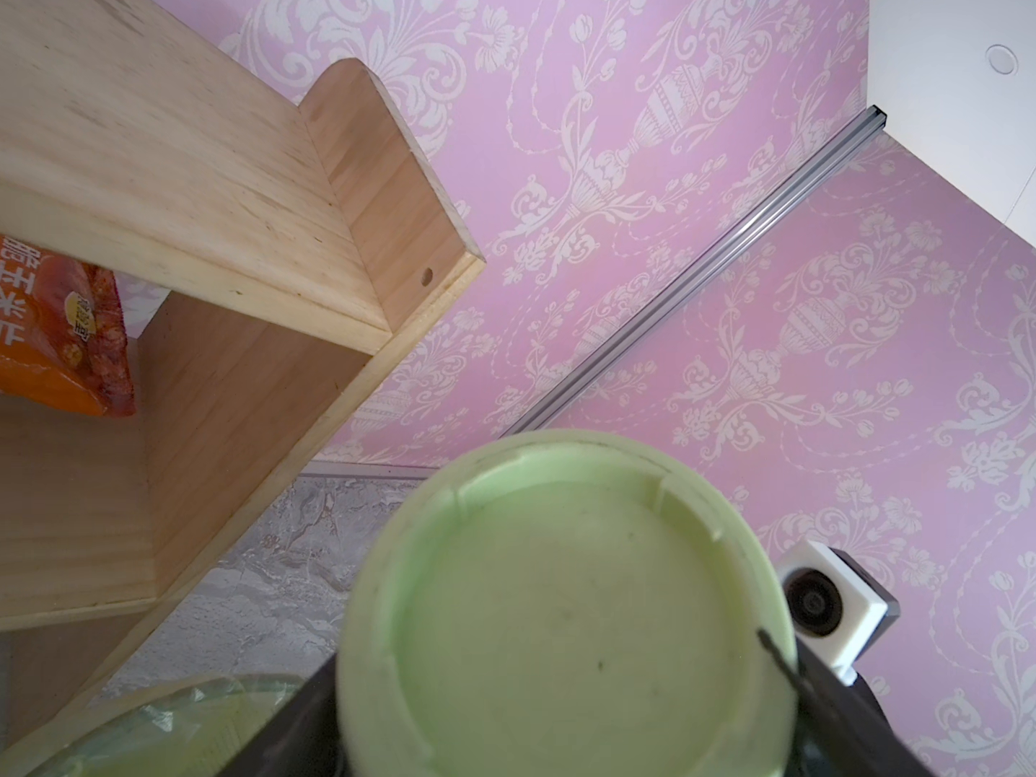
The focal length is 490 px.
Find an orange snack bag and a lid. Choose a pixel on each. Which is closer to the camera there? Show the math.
Orange snack bag: pixel (1, 316), depth ≈ 26.4 cm
Lid: pixel (559, 683), depth ≈ 7.5 cm
Compare the depths: 7.5 < 26.4
Answer: lid
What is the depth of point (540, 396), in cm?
95.6
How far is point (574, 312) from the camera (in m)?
0.801
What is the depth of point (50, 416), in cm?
29.2
